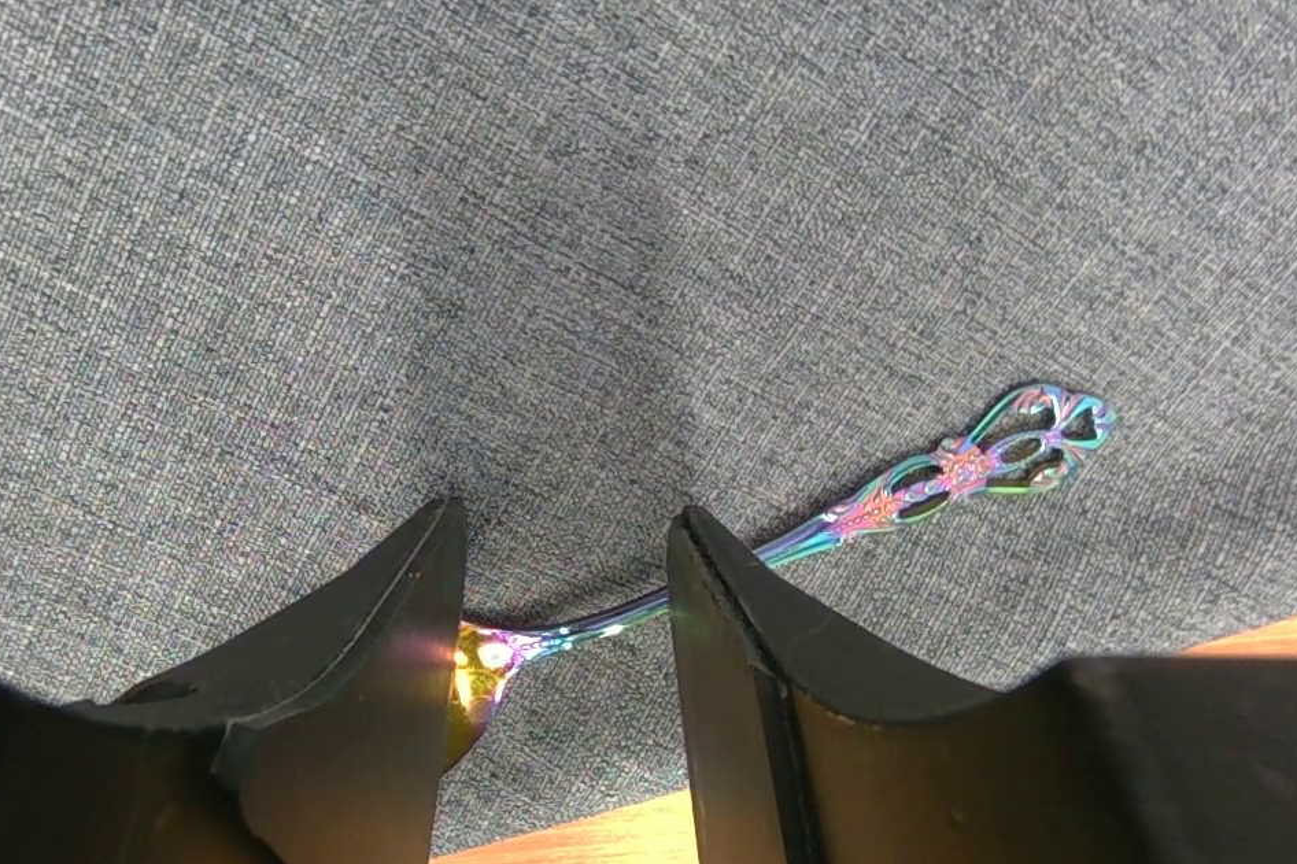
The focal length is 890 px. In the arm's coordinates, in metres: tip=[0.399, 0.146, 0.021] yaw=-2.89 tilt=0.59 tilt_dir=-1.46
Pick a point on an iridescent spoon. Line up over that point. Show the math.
Iridescent spoon: pixel (1033, 457)
Where the gripper would land: (563, 521)
Error right in the image ≈ 0.083 m
Error up in the image ≈ 0.009 m
Image right, in the arm's axes = (cos(yaw), sin(yaw)) = (cos(-2.89), sin(-2.89)) = (-0.969, -0.249)
Image up, in the arm's axes = (-sin(yaw), cos(yaw)) = (0.249, -0.969)
Move = error right · image right + error up · image up = 0.083 · (-0.969, -0.249) + 0.009 · (0.249, -0.969) = (-0.078, -0.029) m
Goal = tip + move = (0.399, 0.146) + (-0.078, -0.029) = (0.321, 0.117) m
Length of the move = √((-0.078)² + (-0.029)²) = 0.083 m
Lined up to begin with (within 0.02 m)? 0.083 ≥ 0.02, so no
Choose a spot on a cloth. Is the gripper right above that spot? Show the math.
Cloth: pixel (240, 237)
Where the gripper would land: (563, 521)
Error right in the image ≈ -0.048 m
Error up in the image ≈ 0.049 m
Image right, in the arm's axes = (cos(yaw), sin(yaw)) = (cos(-2.89), sin(-2.89)) = (-0.969, -0.249)
Image up, in the arm's axes = (-sin(yaw), cos(yaw)) = (0.249, -0.969)
Move = error right · image right + error up · image up = -0.048 · (-0.969, -0.249) + 0.049 · (0.249, -0.969) = (0.059, -0.036) m
Goal = tip + move = (0.399, 0.146) + (0.059, -0.036) = (0.458, 0.110) m
Length of the move = √(0.059² + (-0.036)²) = 0.069 m
Lined up (within 0.02 m)? 0.069 ≥ 0.02, so no
